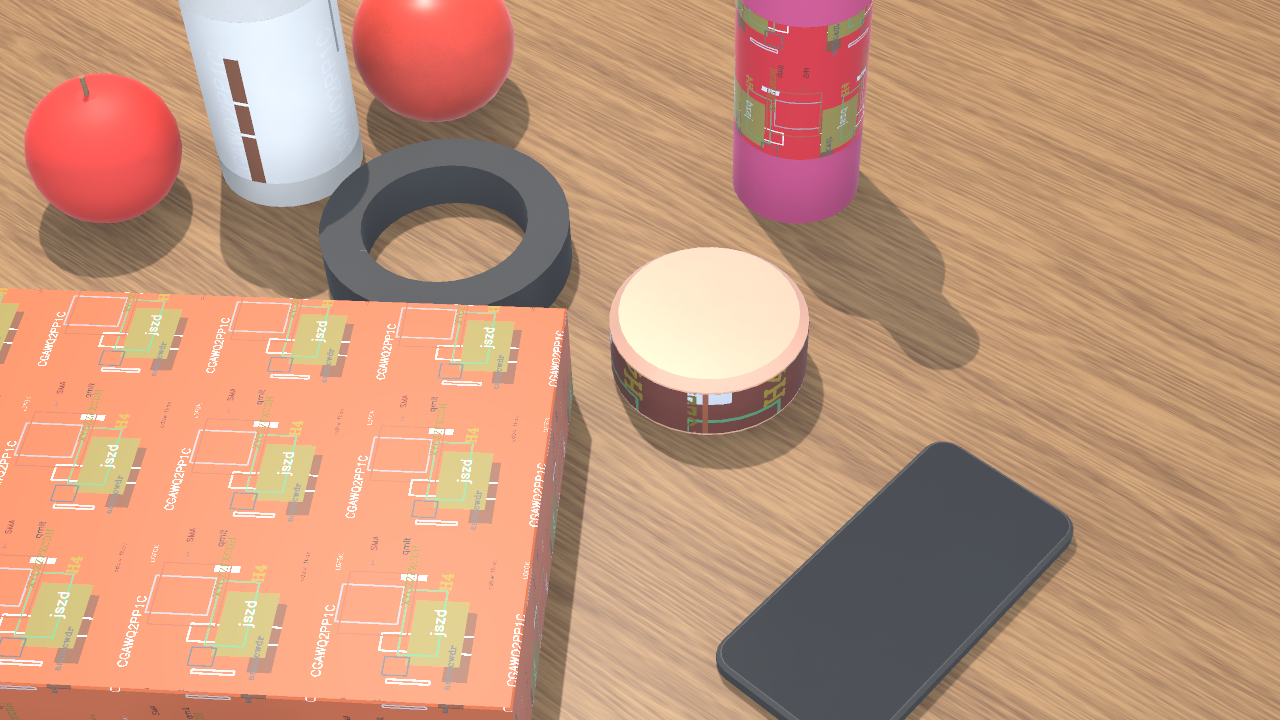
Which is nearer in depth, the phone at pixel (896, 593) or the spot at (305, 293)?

The phone at pixel (896, 593).

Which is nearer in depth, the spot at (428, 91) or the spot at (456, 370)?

The spot at (456, 370).

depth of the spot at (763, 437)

I'd estimate 796 millimetres.

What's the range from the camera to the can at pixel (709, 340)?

About 786 millimetres.

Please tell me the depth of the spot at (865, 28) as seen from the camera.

The camera is 815 millimetres from the spot at (865, 28).

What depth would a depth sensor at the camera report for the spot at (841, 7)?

Approximately 792 millimetres.

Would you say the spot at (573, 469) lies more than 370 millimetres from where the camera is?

yes

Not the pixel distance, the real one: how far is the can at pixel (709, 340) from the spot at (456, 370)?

About 108 millimetres, straight-line.

